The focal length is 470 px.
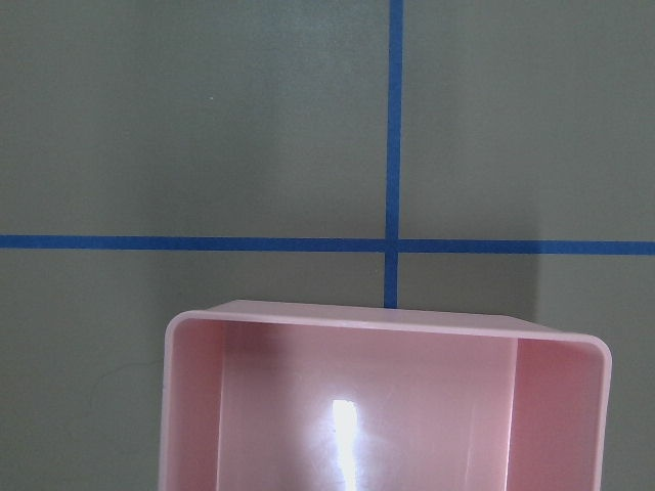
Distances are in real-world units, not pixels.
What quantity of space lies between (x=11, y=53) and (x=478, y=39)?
13.90 inches

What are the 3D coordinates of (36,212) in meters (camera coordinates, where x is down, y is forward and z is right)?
(-0.024, 0.363, -0.224)

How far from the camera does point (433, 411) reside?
0.362 m

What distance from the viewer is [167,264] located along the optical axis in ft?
1.192

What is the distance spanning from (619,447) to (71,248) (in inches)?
17.77

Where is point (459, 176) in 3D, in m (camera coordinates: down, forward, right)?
(-0.051, 0.358, 0.098)

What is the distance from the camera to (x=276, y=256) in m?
0.362

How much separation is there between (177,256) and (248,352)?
0.091m

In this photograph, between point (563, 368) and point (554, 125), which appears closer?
point (563, 368)

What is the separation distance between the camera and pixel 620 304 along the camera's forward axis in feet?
1.184

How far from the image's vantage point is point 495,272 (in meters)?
0.361

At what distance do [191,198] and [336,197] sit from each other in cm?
11.0

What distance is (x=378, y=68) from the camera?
355 mm

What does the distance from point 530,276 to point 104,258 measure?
32.6cm

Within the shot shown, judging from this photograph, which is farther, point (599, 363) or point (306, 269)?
point (306, 269)

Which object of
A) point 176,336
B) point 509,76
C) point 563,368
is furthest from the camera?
point 509,76

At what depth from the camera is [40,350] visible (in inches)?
14.46

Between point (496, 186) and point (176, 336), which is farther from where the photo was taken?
point (496, 186)

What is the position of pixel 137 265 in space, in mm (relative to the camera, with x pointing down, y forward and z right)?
(16, 363, -147)

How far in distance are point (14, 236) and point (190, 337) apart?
0.614 ft

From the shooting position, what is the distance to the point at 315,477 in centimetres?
36.6

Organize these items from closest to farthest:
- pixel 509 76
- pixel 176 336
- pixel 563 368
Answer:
pixel 176 336, pixel 563 368, pixel 509 76

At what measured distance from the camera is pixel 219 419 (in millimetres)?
364
